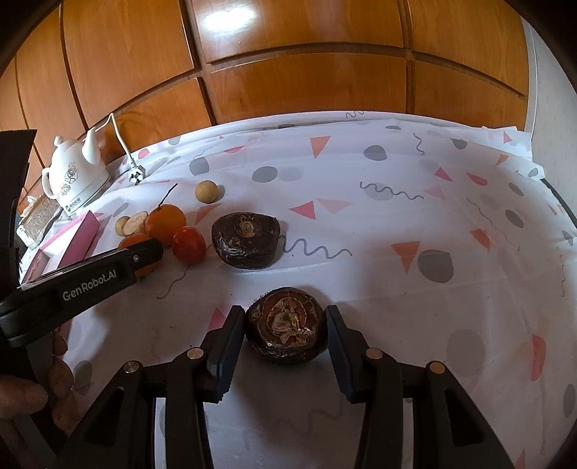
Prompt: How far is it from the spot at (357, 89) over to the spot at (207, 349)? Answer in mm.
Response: 432 mm.

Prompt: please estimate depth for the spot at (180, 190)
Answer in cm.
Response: 25.4 cm.

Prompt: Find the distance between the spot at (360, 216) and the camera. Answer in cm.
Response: 17.8 cm.

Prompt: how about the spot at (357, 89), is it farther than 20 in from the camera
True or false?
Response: False.

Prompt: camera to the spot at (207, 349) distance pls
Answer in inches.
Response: 3.1 in.

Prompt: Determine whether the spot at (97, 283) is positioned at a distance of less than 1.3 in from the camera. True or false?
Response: False.

